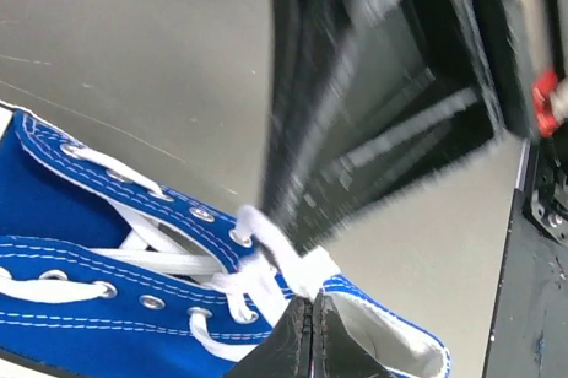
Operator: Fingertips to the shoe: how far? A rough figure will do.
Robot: 3 inches
